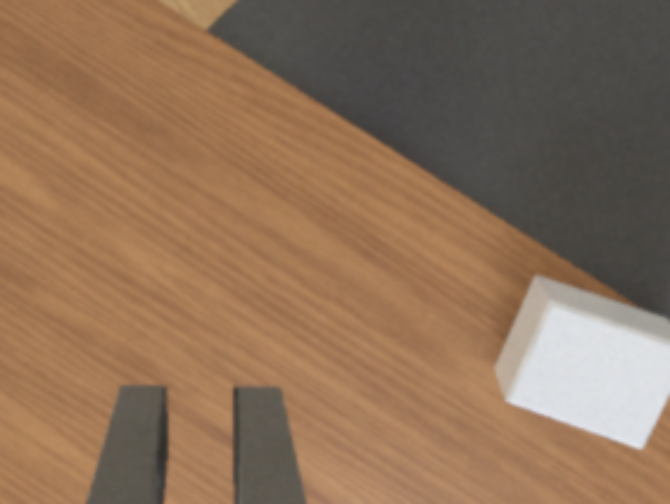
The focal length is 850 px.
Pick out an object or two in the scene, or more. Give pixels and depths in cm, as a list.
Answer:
- block (590,362): 25.9 cm

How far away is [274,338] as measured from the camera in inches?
11.31

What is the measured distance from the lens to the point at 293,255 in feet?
0.91

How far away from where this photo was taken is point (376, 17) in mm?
256

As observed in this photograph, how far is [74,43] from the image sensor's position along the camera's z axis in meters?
0.26
